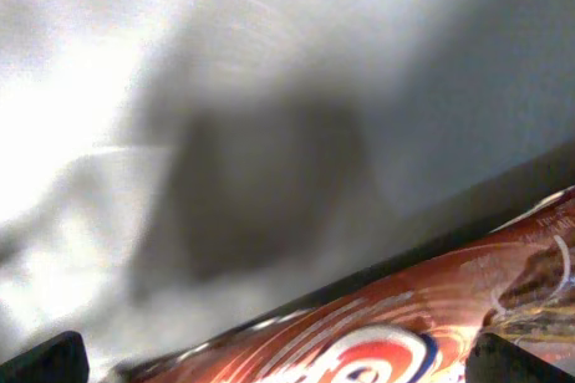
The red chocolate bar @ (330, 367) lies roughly 23 millimeters from the fingertips.
